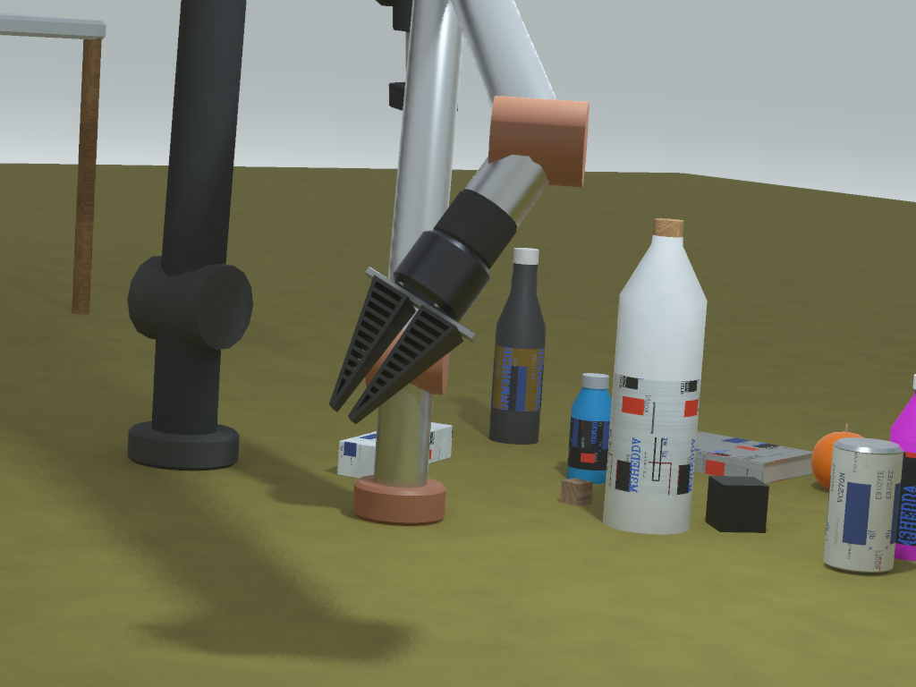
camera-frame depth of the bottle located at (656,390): 2.40 m
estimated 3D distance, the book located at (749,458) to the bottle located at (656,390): 0.38 m
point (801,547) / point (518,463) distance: 0.46 m
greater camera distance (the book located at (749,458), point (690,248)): point (690,248)
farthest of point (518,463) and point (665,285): point (518,463)
